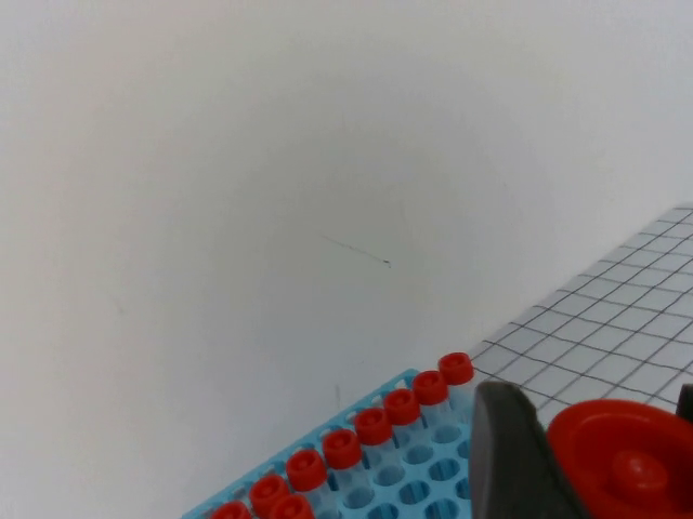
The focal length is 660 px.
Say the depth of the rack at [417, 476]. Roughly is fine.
52 cm
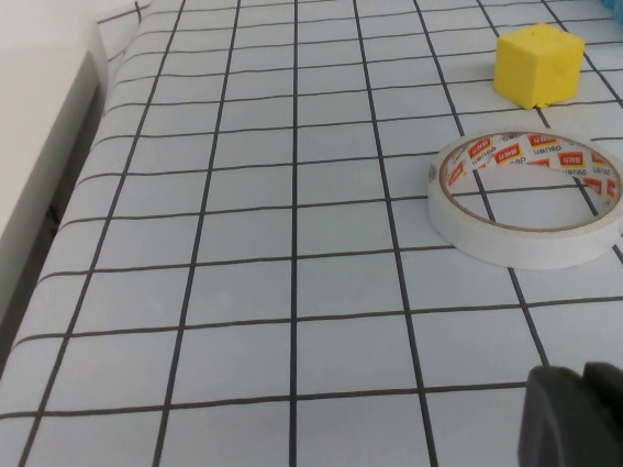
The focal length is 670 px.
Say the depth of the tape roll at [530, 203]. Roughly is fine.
35 cm
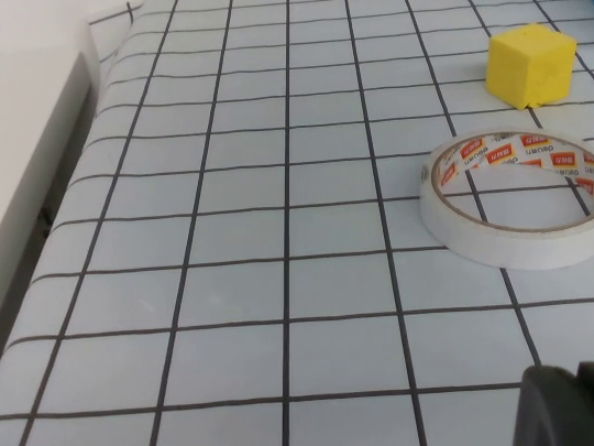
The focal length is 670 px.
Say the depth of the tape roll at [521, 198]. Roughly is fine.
36 cm
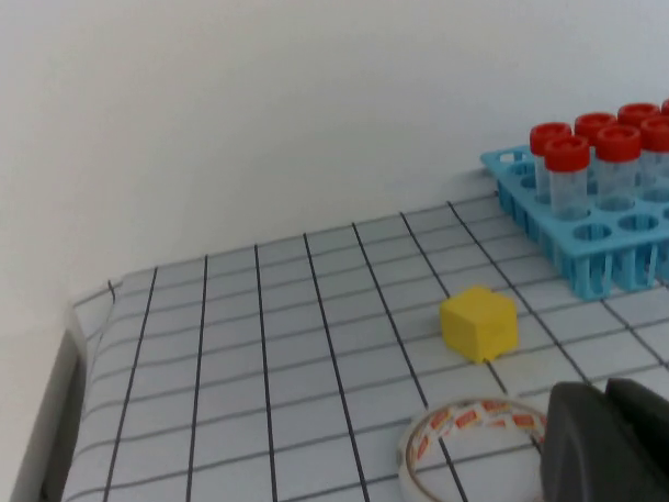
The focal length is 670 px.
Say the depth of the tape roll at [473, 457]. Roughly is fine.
39 cm
